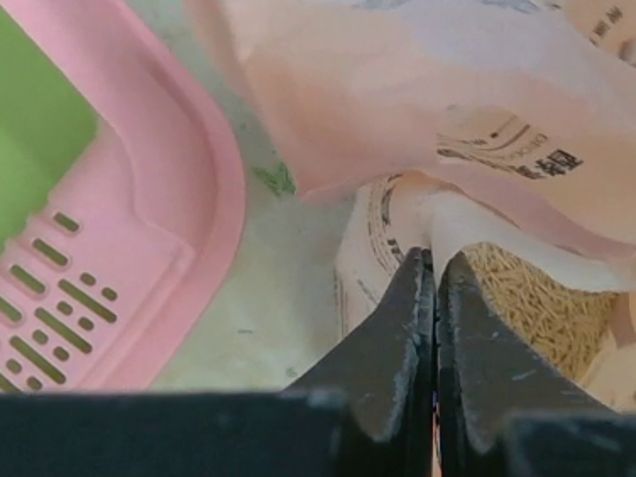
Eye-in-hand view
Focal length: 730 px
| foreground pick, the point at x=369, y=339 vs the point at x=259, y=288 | point at x=369, y=339 |
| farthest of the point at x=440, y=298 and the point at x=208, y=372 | point at x=208, y=372 |
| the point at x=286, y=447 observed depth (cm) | 3.4 |
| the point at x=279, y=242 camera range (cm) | 38.7 |
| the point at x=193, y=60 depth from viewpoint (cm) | 39.1 |
